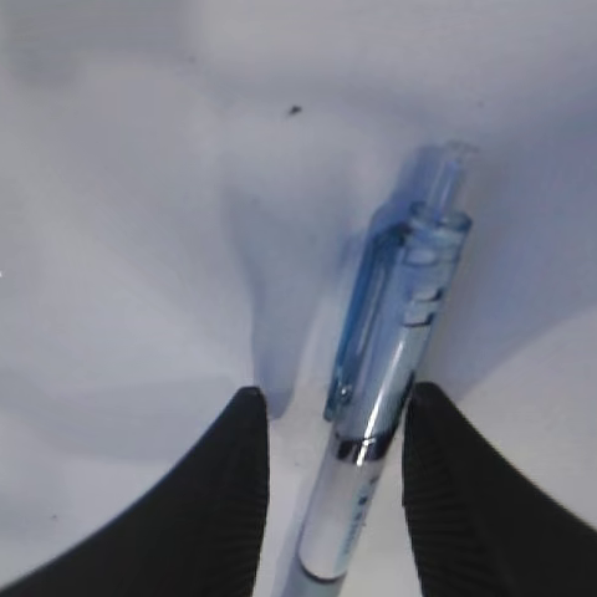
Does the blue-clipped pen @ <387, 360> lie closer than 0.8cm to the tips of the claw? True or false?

false

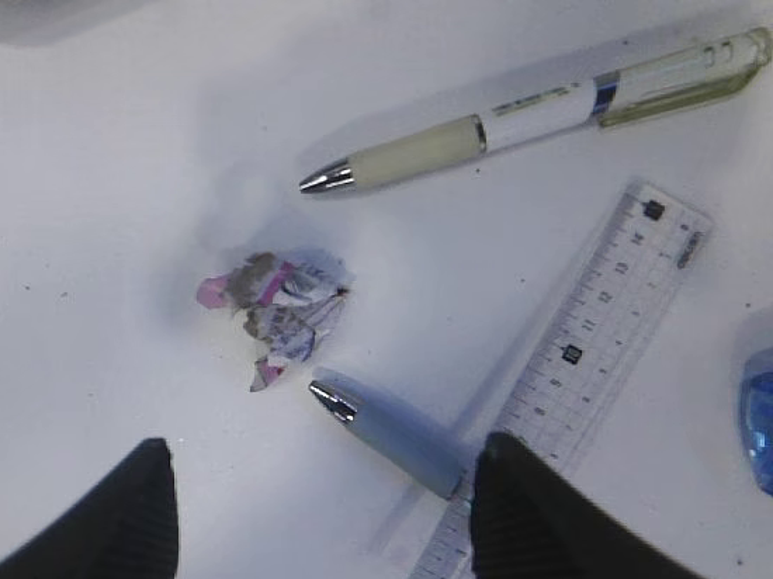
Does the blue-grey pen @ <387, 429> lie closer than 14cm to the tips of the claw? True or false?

true

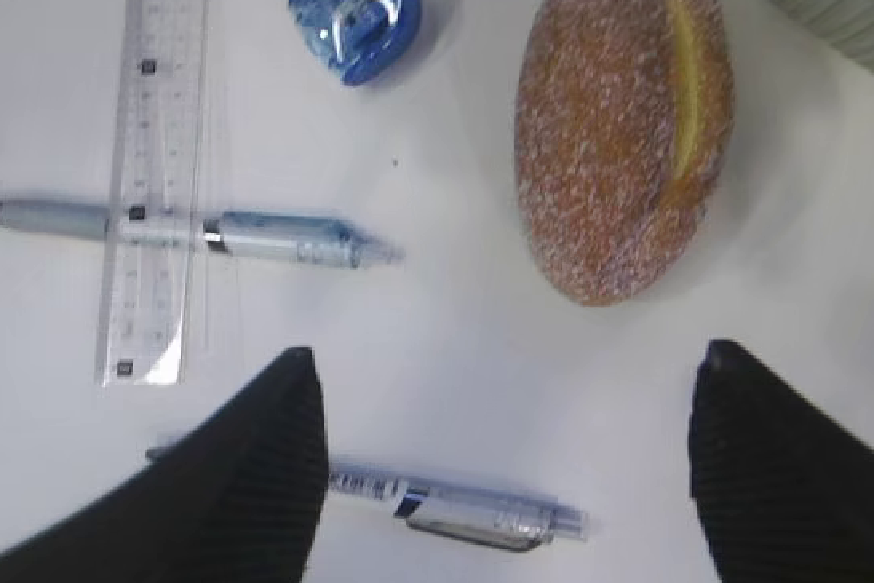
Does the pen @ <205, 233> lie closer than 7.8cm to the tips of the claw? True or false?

false

